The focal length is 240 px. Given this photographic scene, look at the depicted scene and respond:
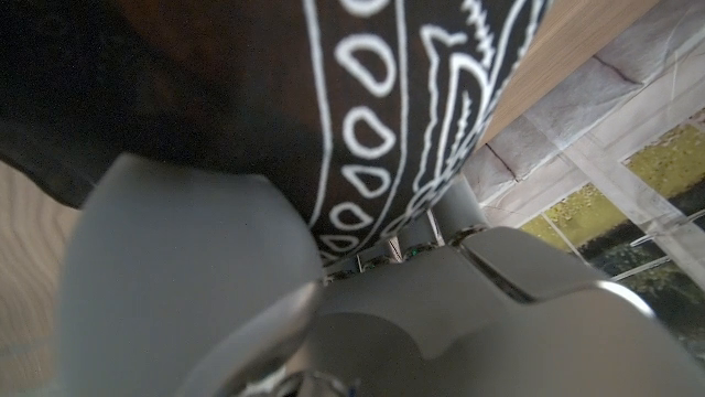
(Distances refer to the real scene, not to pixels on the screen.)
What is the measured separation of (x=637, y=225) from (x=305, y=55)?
53.2 cm

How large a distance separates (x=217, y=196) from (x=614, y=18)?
51.6cm

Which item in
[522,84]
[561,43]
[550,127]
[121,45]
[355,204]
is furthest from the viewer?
[550,127]

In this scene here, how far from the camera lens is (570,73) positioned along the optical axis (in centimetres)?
39.8

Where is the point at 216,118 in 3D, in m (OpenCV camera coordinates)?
(-0.024, -0.015, 0.046)

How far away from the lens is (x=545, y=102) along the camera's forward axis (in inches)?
16.86

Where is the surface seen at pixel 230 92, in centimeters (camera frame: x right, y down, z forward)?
(-2.1, -1.8, 4.4)

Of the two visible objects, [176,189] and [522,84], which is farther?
[522,84]

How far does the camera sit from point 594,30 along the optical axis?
1.068 feet

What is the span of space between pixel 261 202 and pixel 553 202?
0.53 metres

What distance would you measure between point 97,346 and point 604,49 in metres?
0.60

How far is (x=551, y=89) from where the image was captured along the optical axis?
416 millimetres

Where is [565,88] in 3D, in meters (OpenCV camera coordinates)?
(0.365, -0.178, 0.409)

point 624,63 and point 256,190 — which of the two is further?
point 624,63

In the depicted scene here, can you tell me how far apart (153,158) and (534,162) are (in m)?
0.54

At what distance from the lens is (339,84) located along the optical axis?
1.82 inches

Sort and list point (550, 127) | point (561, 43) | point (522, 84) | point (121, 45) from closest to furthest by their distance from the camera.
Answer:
point (121, 45) < point (561, 43) < point (522, 84) < point (550, 127)

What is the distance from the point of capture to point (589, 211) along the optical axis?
39.2 cm

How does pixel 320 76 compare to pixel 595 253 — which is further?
pixel 595 253

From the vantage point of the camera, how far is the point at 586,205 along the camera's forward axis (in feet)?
1.29

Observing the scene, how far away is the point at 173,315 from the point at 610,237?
21.51 inches

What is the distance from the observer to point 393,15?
4.4 centimetres

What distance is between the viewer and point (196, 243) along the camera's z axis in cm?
4.5
